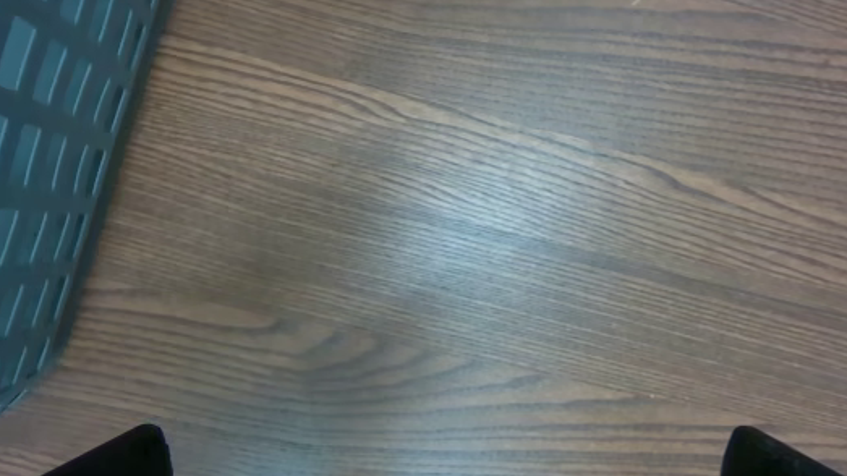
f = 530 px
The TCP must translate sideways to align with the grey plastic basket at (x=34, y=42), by 15.4 cm to the left.
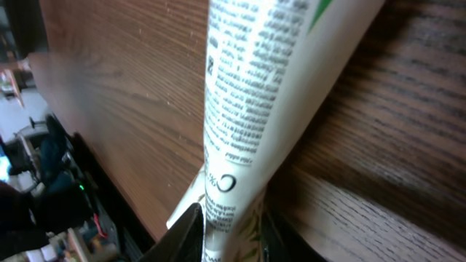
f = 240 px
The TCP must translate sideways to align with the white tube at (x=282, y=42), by 1.2 cm to the right.
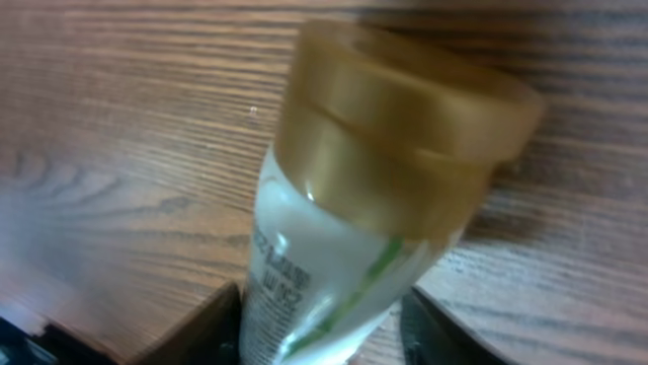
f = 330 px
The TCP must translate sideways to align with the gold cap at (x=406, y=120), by 1.9 cm to the right.
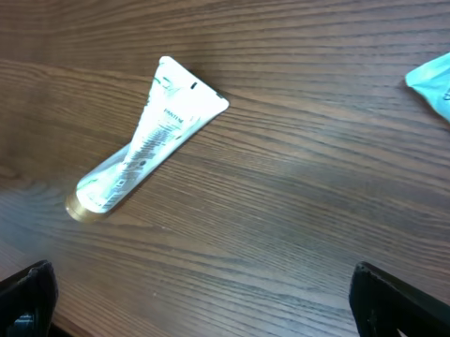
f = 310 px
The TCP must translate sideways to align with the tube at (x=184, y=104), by 1.8 cm to the left.
